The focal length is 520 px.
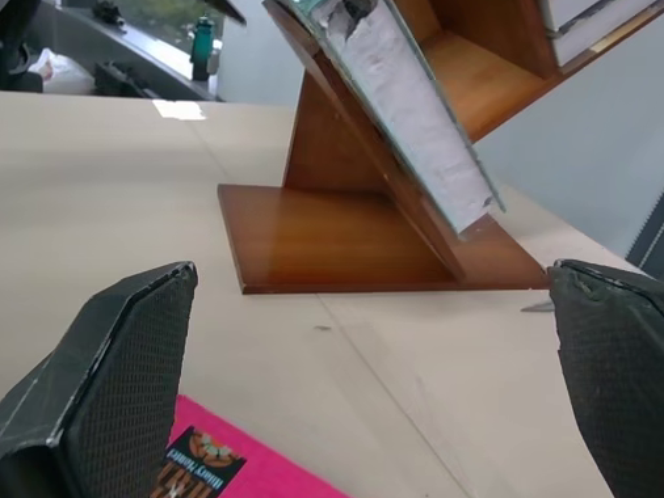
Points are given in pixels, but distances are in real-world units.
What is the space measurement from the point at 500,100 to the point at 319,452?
254mm

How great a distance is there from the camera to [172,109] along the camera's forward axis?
25.41 inches

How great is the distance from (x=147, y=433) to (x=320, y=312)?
0.279 m

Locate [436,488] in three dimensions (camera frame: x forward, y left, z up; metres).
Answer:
(0.256, -0.051, -0.116)

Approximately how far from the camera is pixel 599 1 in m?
0.312

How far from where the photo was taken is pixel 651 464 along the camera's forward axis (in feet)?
0.231

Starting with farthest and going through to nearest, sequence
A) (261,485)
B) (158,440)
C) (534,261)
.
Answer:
(534,261)
(261,485)
(158,440)

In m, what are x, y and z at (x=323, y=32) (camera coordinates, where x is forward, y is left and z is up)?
(0.211, 0.004, 0.091)

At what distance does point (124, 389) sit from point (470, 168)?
22.5cm

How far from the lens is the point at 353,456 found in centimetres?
25.9

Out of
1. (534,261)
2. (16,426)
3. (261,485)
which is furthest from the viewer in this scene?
(534,261)

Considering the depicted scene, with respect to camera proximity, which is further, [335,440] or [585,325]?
[335,440]

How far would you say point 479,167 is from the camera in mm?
263

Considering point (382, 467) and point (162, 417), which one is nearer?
point (162, 417)

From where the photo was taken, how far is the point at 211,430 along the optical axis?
0.793 ft

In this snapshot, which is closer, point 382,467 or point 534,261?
point 382,467

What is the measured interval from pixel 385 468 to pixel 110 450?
216 mm

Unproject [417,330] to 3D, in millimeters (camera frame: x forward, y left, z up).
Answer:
(363, -59, -57)

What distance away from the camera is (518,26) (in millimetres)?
318

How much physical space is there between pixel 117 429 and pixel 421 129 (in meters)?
0.209

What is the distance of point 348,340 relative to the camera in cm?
33.8

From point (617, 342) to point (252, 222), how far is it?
368 mm

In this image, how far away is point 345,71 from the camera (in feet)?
0.746
